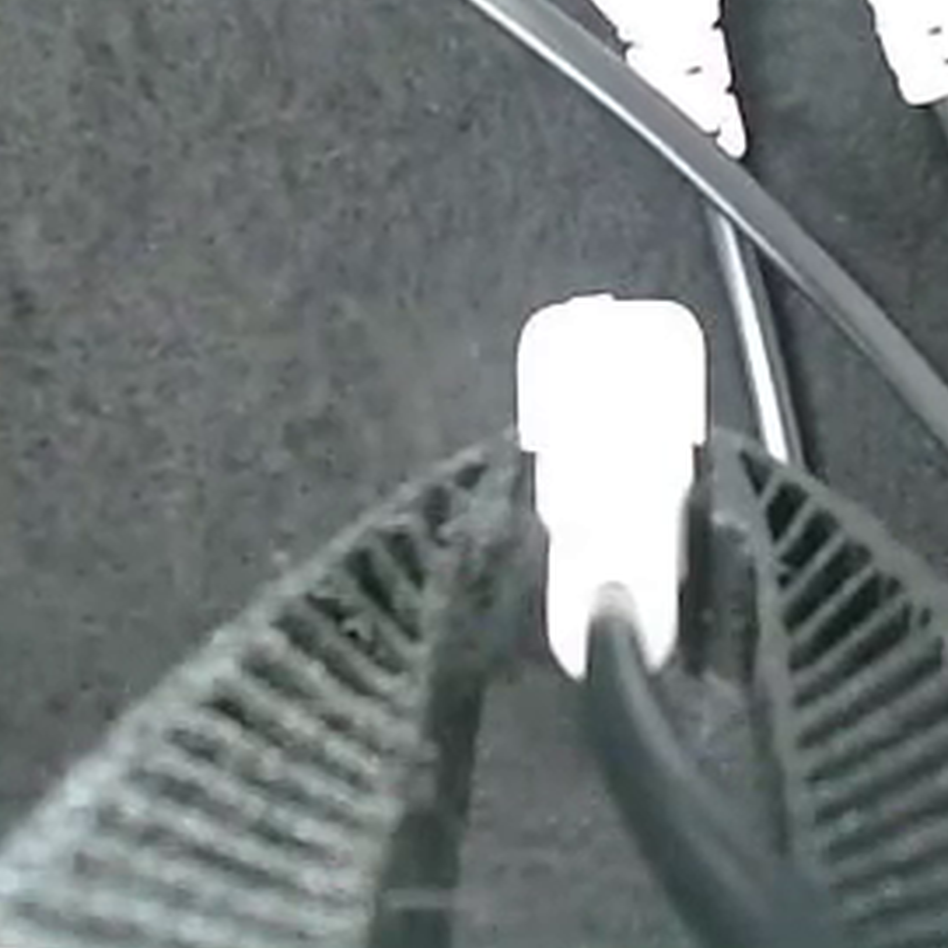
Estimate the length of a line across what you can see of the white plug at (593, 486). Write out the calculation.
True size ≈ 1.3 cm
Opposite edges: (536, 486), (694, 486)
Apparent size = 694 - 536 = 158 px
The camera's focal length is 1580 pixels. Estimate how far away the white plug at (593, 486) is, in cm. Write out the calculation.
Depth = focal length × true size / apparent size = 1580 × 1.3 / 158 = 13.0 cm
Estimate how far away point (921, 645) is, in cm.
10.2
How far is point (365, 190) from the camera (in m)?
0.18
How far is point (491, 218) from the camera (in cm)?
17.7
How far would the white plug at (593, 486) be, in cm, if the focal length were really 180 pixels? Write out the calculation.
Depth = focal length × true size / apparent size = 180 × 1.3 / 158 = 1.5 cm
